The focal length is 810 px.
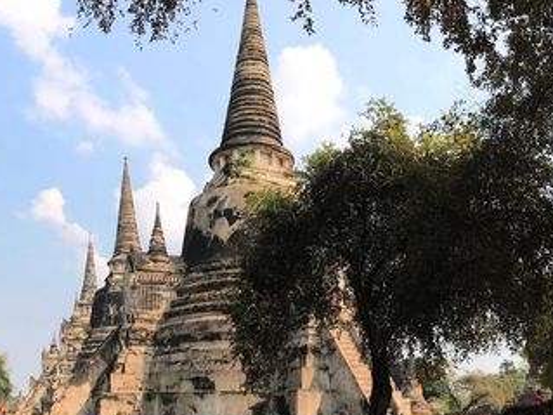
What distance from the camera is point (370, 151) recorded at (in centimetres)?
1254

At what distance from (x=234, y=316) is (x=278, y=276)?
154 cm

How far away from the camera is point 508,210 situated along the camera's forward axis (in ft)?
37.2

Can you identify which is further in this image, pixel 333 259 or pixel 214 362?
pixel 214 362

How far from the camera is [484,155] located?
11024mm

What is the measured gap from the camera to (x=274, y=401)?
1046 inches

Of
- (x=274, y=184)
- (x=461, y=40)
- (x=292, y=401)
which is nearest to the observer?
(x=461, y=40)

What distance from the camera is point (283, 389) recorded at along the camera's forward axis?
87.1 ft

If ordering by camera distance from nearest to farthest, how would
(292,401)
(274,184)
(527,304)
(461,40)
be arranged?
(461,40) < (527,304) < (292,401) < (274,184)

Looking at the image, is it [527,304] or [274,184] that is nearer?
[527,304]

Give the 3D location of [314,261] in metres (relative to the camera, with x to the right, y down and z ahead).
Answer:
(0.59, 0.85, 12.91)

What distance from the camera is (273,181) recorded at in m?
32.8

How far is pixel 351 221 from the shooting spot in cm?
1254

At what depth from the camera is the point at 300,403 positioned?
1010 inches

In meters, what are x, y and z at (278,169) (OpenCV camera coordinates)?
(0.03, -1.58, 34.22)

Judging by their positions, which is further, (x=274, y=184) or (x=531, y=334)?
(x=274, y=184)

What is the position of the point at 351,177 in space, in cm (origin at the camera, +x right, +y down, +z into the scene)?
(110, -43, 1238)

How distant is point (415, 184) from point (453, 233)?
38.5 inches

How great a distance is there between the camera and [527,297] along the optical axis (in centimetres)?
1174

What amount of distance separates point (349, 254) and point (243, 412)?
1579 cm

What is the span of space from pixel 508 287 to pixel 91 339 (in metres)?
36.2

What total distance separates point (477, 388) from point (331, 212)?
5503 centimetres

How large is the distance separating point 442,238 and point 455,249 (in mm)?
276
